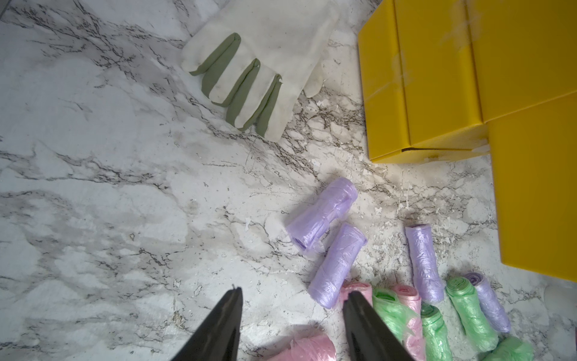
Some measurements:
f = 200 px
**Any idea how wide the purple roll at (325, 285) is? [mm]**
32 millimeters

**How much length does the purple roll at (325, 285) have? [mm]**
97 millimeters

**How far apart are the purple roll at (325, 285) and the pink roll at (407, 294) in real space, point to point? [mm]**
134 millimeters

